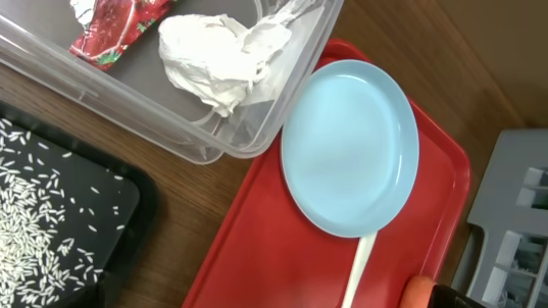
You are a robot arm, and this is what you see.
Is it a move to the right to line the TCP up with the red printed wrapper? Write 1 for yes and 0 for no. 0
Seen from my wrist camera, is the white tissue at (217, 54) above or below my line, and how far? Up 5.2 cm
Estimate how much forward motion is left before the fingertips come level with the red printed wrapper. About 20.4 cm
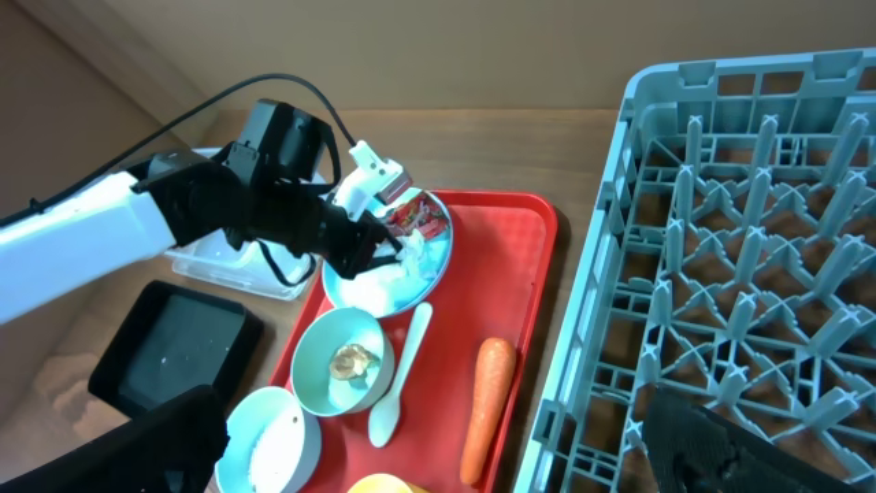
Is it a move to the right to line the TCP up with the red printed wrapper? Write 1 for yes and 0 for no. 0
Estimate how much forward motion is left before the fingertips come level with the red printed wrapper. About 39.9 cm
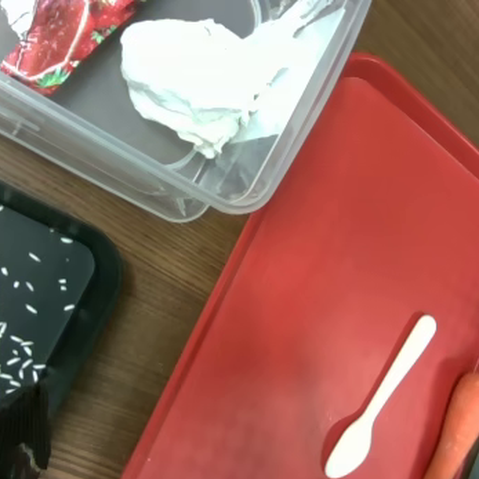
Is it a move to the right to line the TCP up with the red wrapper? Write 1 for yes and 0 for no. 0
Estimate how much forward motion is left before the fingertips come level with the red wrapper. About 20.4 cm
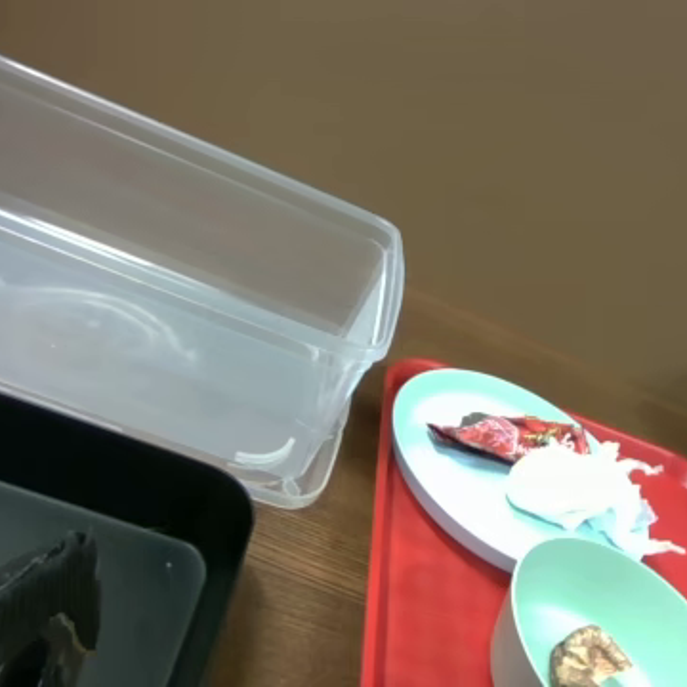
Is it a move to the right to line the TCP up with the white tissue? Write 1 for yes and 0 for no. 1
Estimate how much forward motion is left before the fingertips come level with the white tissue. About 26.9 cm
